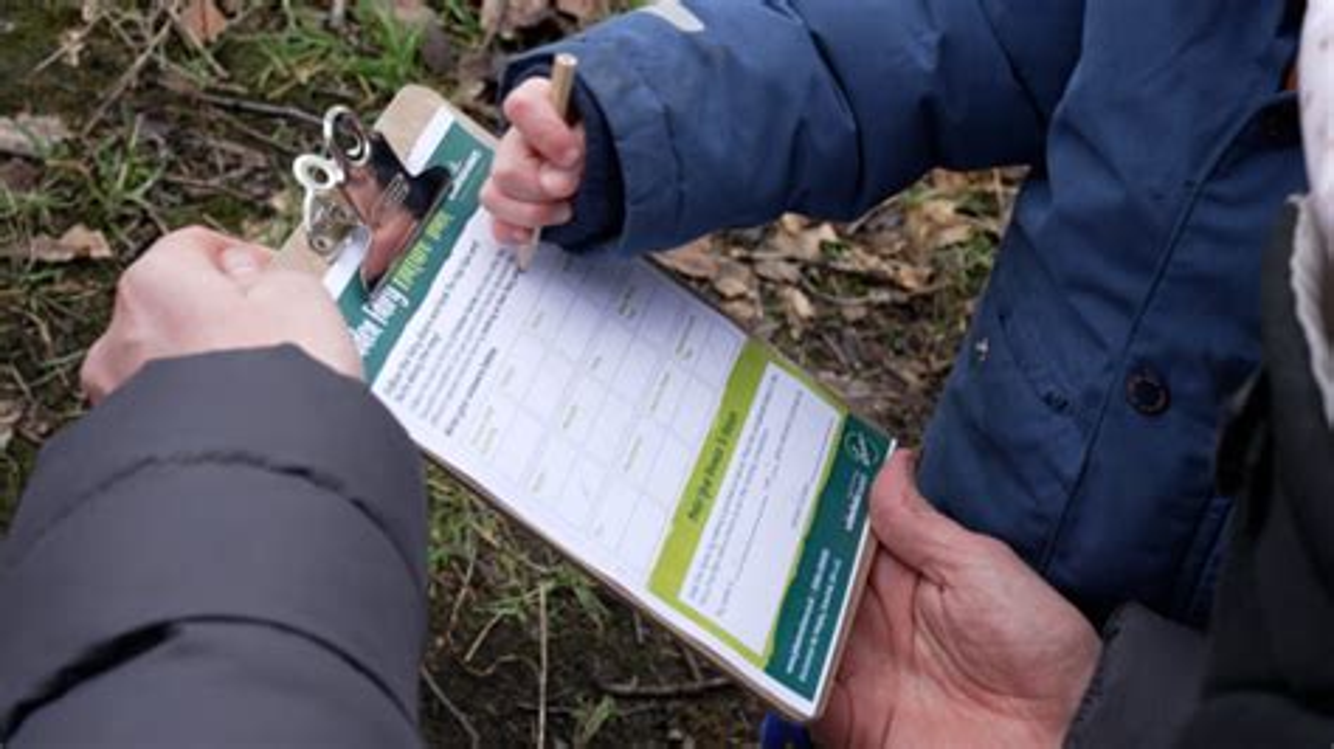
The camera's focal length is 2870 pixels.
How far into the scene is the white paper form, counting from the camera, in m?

It's roughly 1.45 m from the lens.

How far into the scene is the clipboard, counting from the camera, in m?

It's roughly 1.42 m from the lens.

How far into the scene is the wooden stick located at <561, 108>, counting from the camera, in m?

It's roughly 1.41 m from the lens.

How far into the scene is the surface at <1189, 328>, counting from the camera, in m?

It's roughly 1.36 m from the lens.

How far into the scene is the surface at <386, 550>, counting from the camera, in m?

It's roughly 1.15 m from the lens.

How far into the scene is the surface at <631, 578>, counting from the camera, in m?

It's roughly 1.41 m from the lens.

